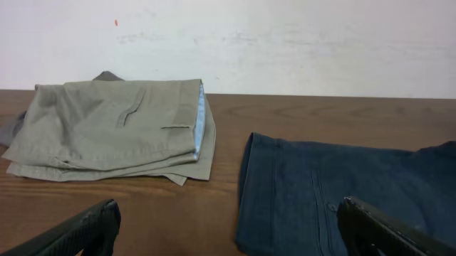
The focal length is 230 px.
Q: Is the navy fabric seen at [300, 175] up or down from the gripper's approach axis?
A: In the gripper's own frame, the vertical direction toward the navy fabric seen at [300, 175] is down.
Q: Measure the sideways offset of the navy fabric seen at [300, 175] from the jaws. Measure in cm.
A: For the navy fabric seen at [300, 175]: 10.5 cm right.
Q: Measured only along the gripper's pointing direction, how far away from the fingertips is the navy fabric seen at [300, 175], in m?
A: Something like 0.208 m.
